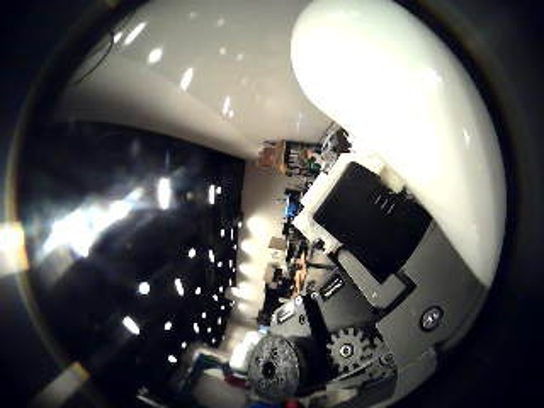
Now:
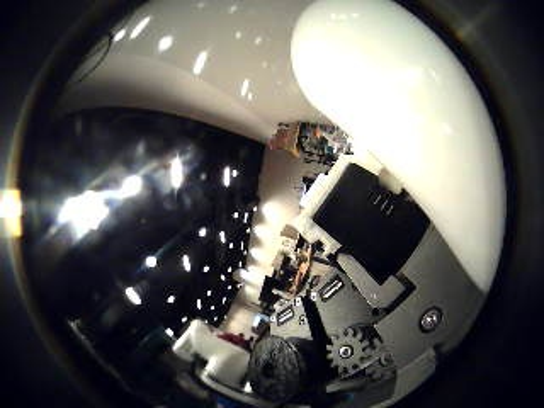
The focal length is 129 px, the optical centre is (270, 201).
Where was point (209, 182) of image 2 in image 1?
[196, 200]
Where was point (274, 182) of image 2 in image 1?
[257, 197]
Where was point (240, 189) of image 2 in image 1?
[225, 205]
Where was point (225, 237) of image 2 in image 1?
[213, 255]
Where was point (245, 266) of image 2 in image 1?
[236, 283]
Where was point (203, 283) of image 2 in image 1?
[197, 305]
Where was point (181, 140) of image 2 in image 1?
[166, 159]
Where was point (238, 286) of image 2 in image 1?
[231, 305]
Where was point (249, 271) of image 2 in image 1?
[240, 288]
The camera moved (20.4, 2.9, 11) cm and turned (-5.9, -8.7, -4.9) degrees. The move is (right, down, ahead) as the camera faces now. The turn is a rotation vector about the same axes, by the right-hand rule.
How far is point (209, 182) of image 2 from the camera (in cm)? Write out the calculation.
Same point in image 1: (196, 200)
Lens distortion: too large to triangulate
Depth by eye ≈ 392.2 cm
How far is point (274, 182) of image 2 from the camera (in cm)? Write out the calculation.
Same point in image 1: (257, 197)
Lens distortion: small
Without the rotation = (257, 197) rotated by (5.9, 8.7, 4.9) degrees = (278, 183)
Shift in x = 278 − 274 = 4 px, too small to triangulate
Depth by eye ≈ 629.6 cm
